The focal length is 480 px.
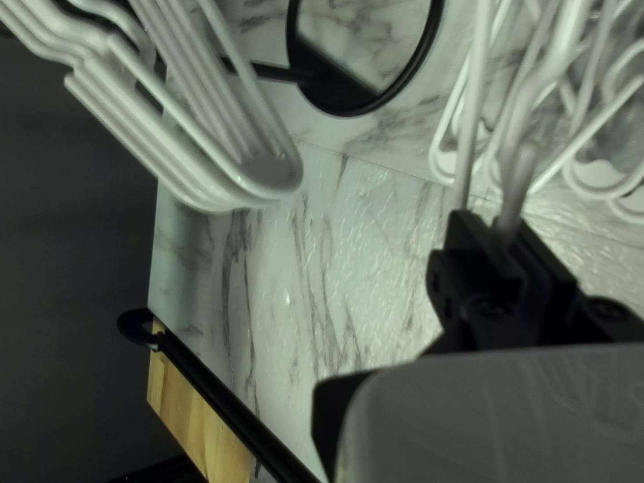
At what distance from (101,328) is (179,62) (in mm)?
702

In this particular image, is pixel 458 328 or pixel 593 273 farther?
pixel 593 273

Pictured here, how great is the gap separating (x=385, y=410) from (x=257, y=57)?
0.472 m

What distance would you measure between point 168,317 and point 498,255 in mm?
613

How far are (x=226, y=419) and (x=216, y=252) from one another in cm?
19.8

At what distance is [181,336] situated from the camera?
2.154 ft

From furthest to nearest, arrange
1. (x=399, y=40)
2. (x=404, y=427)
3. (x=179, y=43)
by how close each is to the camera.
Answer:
1. (x=399, y=40)
2. (x=179, y=43)
3. (x=404, y=427)

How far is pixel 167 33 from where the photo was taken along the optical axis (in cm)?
19.4

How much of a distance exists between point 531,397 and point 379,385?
2.3 cm

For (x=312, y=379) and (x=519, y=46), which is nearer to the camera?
(x=519, y=46)

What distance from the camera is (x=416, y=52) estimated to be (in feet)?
1.165

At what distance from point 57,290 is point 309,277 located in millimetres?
471

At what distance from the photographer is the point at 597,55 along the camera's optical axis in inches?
10.70

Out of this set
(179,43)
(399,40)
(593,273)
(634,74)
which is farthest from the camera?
(399,40)

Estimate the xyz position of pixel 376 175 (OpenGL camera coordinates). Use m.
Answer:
(0.042, 0.052, -0.396)

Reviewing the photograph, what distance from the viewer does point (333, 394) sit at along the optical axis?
101 millimetres

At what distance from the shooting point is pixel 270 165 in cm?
19.6

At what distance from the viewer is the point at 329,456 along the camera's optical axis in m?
0.098

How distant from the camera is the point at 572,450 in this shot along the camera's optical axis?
0.070 metres

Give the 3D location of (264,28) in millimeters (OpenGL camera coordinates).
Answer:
(-56, 206, -479)

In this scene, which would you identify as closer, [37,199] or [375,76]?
[375,76]

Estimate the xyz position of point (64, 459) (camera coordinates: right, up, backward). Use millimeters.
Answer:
(-446, -379, -812)

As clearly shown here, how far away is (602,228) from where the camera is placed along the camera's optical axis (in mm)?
285
